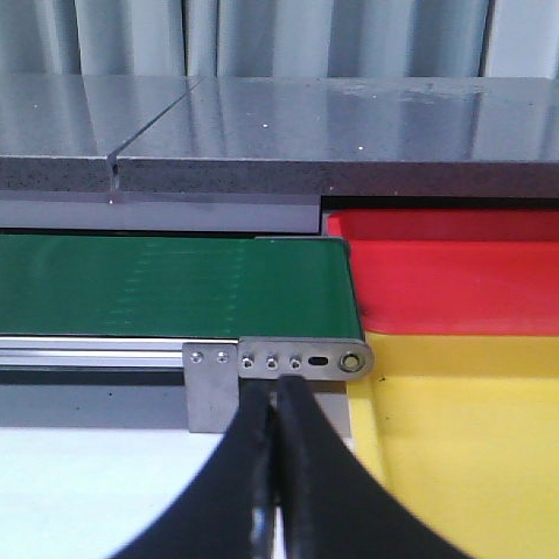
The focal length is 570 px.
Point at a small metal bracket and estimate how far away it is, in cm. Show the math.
Position in the image: (210, 362)
Edge pixels: (186, 388), (237, 386)
Size in pixels = sqrt((237 - 186)^2 + (388 - 386)^2) = 51 px
Real size ≈ 3.2 cm
Depth = focal length * real size / size in pixels = 570 * 3.2 / 51 = 35.8 cm
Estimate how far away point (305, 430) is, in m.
0.090
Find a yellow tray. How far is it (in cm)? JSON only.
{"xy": [509, 440], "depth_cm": 35.9}
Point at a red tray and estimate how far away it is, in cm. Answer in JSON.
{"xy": [435, 271], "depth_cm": 56.6}
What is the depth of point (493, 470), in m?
0.337
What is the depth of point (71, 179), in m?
0.620
